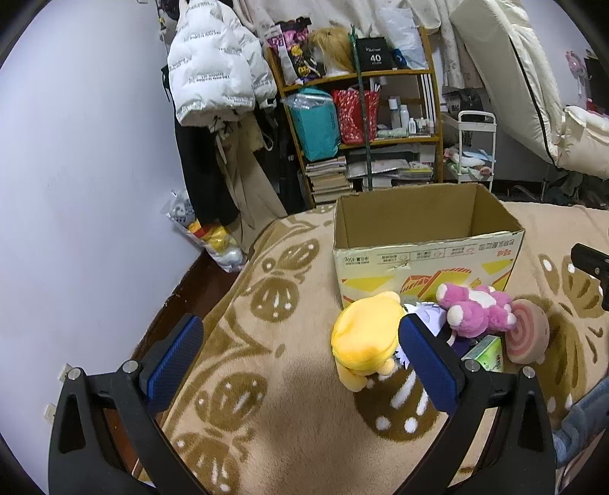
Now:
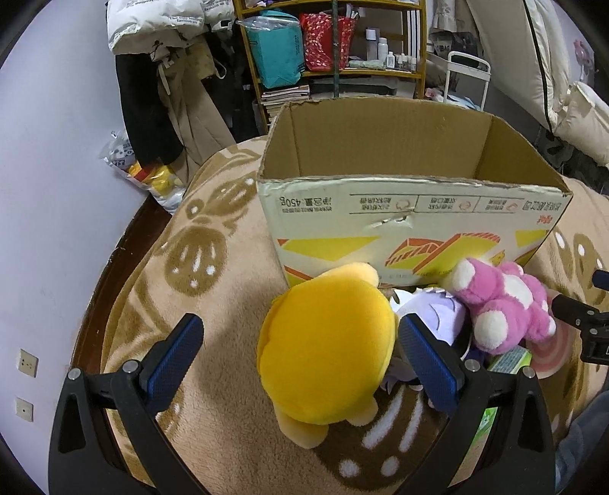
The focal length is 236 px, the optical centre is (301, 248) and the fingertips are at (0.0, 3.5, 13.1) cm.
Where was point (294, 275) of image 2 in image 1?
[348, 301]
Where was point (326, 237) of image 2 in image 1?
[367, 277]
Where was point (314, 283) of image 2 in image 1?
[361, 302]
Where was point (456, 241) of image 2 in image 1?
[440, 275]
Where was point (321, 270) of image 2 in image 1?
[364, 297]
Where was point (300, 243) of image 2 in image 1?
[353, 281]
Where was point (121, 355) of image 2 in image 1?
[210, 363]
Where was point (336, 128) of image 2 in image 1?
[369, 210]
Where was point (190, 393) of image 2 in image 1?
[274, 381]
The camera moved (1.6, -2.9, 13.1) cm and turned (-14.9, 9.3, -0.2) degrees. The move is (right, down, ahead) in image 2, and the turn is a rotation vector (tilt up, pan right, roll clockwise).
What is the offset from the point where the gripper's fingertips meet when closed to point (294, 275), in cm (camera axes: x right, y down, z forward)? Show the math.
Match in image 1: (348, 301)
Lens distortion: too large to triangulate
Depth by eye ≈ 17.9 cm
Right of the camera = (x - centre x) * depth / focal length = (294 - 301) * 17.9 / 236 = -0.5 cm
Down from the camera = (y - centre y) * depth / focal length = (275 - 248) * 17.9 / 236 = 2.0 cm
From the fingertips = (right, down, depth) - fingertips = (-0.5, 2.0, 17.9) - (0.0, 3.5, 13.1) = (-0.5, -1.5, 4.8) cm
Between the fingers? no
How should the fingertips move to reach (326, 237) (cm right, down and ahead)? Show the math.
Match in image 1: (367, 277)
Lens distortion: too large to triangulate
Depth by eye ≈ 14.1 cm
Right of the camera = (x - centre x) * depth / focal length = (326 - 301) * 14.1 / 236 = 1.5 cm
Down from the camera = (y - centre y) * depth / focal length = (237 - 248) * 14.1 / 236 = -0.7 cm
From the fingertips = (right, down, depth) - fingertips = (1.5, -0.7, 14.1) - (0.0, 3.5, 13.1) = (1.5, -4.2, 1.0) cm
Between the fingers? no
